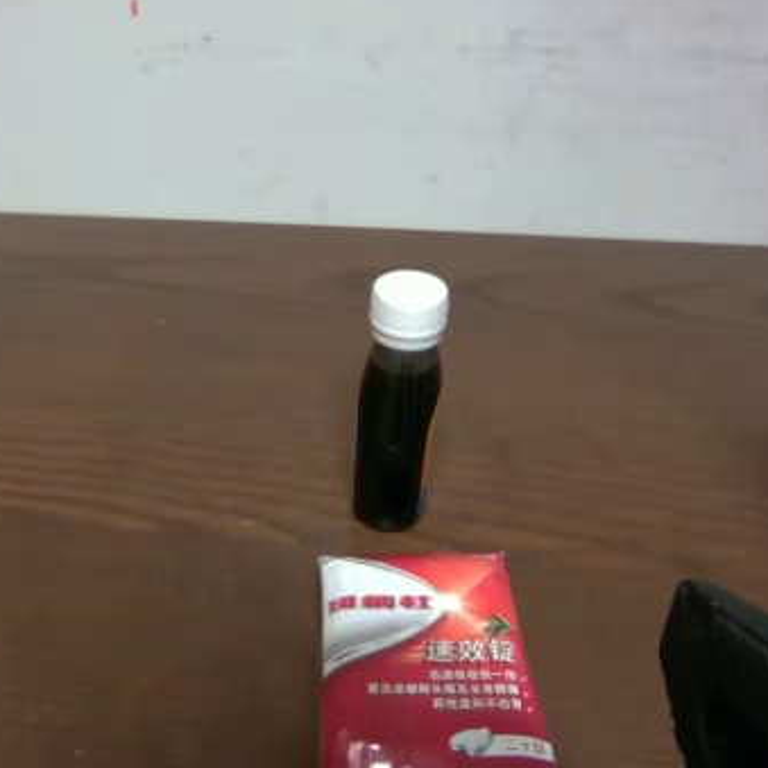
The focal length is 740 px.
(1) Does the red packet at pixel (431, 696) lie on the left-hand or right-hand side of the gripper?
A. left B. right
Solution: B. right
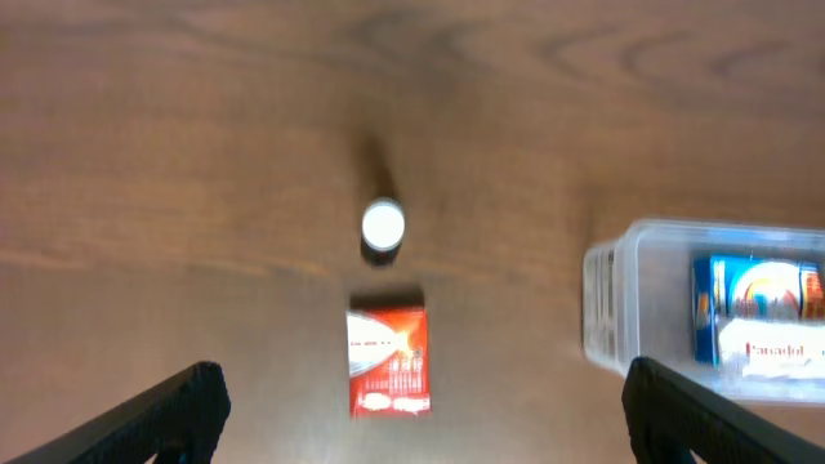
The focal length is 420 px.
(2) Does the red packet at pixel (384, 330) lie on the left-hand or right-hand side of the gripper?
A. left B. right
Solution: A. left
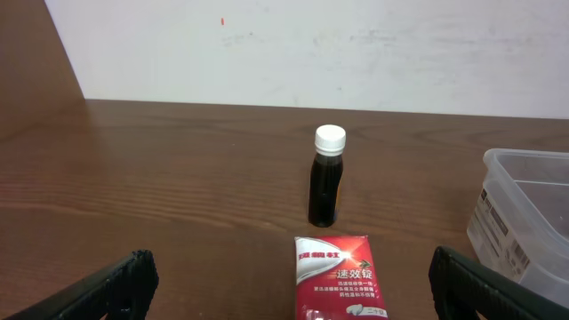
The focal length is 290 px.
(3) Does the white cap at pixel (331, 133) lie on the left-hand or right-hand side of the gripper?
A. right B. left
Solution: A. right
